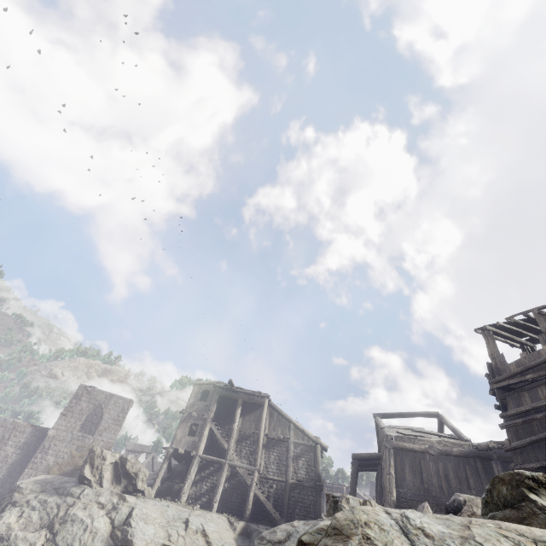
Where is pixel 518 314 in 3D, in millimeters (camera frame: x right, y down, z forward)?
(11280, 1903, 12555)

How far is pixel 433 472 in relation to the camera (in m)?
16.2

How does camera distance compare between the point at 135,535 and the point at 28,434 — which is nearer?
the point at 135,535

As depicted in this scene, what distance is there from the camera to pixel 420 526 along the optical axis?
229 cm

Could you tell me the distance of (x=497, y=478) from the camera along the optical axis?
3.52m

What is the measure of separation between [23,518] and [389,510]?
2226cm

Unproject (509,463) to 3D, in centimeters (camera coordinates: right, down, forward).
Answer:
(1362, 1097, 1570)

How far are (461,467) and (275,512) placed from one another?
12.4 metres

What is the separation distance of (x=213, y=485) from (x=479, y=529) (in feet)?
83.4

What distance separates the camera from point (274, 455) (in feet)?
76.7

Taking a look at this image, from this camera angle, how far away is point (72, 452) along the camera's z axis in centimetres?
2683

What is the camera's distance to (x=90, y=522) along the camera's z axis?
14.3 m

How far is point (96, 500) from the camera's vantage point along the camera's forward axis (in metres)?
15.5

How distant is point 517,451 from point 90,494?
2155 cm

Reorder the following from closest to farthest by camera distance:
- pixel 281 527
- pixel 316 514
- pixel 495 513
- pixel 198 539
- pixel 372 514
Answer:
pixel 372 514
pixel 495 513
pixel 281 527
pixel 198 539
pixel 316 514

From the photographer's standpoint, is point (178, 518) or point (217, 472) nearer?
point (178, 518)

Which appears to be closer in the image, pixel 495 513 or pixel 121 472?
pixel 495 513

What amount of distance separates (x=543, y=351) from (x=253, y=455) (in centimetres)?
2155

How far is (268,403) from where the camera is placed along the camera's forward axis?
26.2 m

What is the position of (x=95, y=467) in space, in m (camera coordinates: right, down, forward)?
(-11.03, 12.10, 17.02)

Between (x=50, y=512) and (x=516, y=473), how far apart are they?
22109mm

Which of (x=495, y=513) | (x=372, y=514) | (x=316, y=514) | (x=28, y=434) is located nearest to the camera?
(x=372, y=514)

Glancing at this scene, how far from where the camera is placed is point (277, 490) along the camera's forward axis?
21.7m
